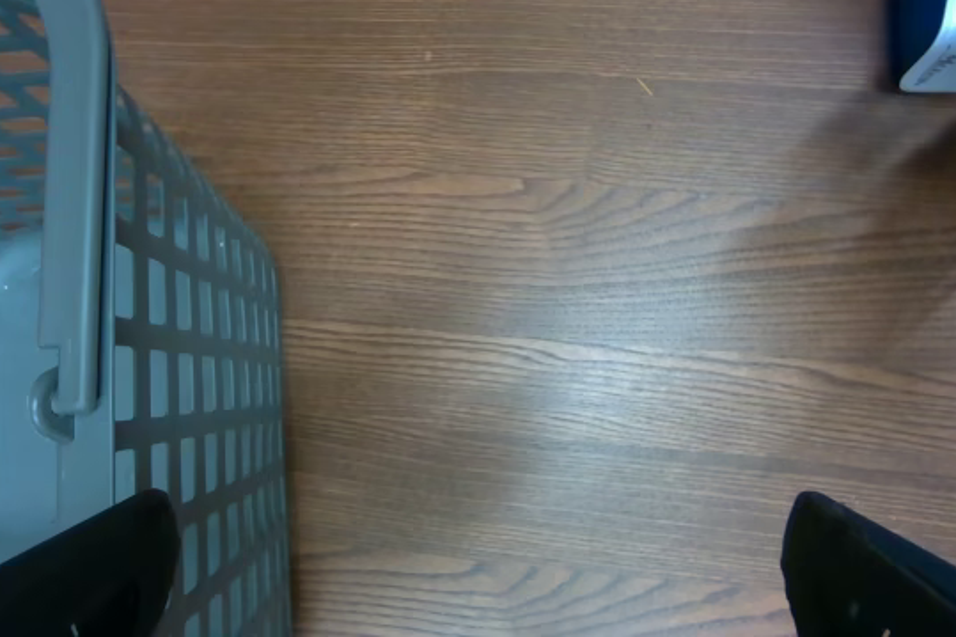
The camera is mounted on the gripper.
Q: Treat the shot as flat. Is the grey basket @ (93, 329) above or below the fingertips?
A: In the shot, the grey basket @ (93, 329) is above the fingertips.
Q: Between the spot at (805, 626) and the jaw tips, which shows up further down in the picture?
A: The spot at (805, 626) is further down in the picture.
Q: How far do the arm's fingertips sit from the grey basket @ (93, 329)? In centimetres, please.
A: Close to 13.3 cm.
